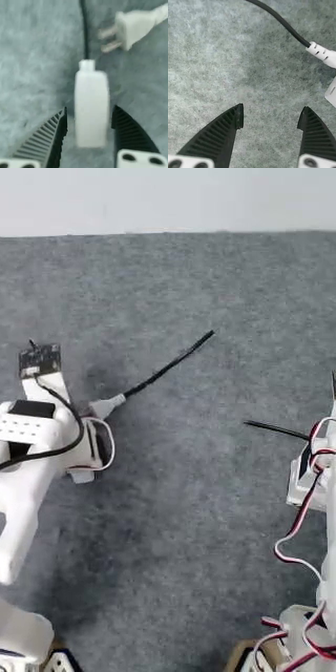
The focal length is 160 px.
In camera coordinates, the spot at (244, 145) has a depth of 162 millimeters.
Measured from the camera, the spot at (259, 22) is 122 millimeters away.
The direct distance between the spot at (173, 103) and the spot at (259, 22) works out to 106 millimeters.
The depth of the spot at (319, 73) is 133 millimeters.
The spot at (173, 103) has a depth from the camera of 150 millimeters.
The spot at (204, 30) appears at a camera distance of 127 millimeters.
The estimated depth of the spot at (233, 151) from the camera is 165 millimeters.
